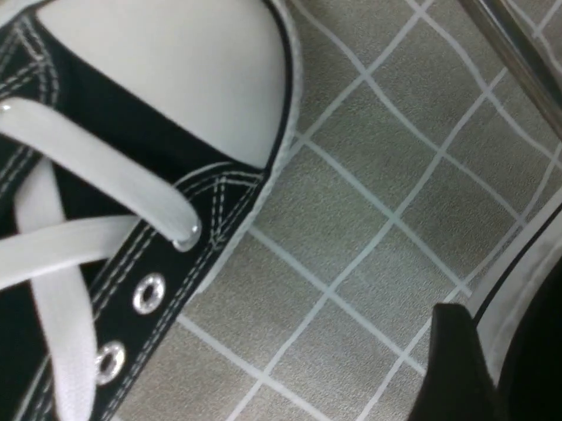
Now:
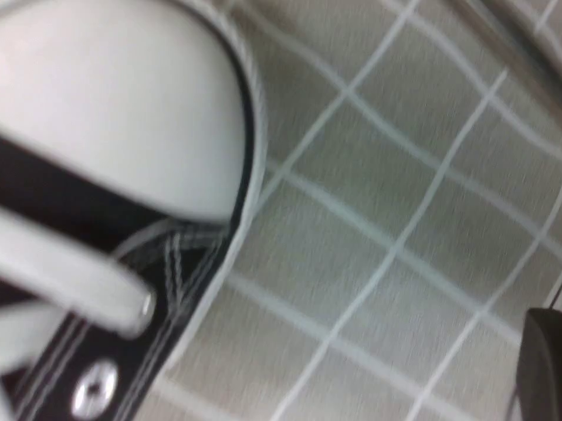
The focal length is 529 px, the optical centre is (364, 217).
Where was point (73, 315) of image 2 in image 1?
[144, 221]
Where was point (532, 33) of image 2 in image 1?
[530, 39]
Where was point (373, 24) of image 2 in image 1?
[391, 16]
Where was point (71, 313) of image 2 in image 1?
[143, 219]
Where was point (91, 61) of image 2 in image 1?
[170, 19]
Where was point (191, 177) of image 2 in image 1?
[239, 126]
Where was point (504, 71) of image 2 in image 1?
[502, 70]
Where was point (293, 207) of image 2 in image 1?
[308, 171]
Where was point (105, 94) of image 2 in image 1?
[179, 47]
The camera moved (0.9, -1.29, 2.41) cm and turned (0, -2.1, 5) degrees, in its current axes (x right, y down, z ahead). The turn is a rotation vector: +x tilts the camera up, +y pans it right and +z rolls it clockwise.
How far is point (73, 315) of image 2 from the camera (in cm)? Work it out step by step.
Match in image 1: (144, 221)
Lens distortion: small
Without the rotation = (144, 221) rotated by (0, 2.1, -5) degrees = (168, 239)
Disparity in x = 168 - 73 = 95 px
Pixels from centre = 168 - 364 = -196 px
Depth = (focal length × move right - pixels from centre × move ahead) / disparity = (529 × 0.9 - (-196) × 2.41) / 95 = (476.1 - (-472.36)) / 95 = 948.46 / 95 = 10.0 cm
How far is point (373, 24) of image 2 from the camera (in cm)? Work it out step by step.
Match in image 1: (391, 16)
Lens distortion: small
Without the rotation = (391, 16) rotated by (0, 2.1, -5) degrees = (393, 13)
Disparity in x = 393 - 373 = 20 px
Pixels from centre = 393 - 364 = 29 px
Depth = (focal length × move right - pixels from centre × move ahead) / disparity = (529 × 0.9 - 29 × 2.41) / 20 = (476.1 - 69.89) / 20 = 406.21 / 20 = 20.3 cm
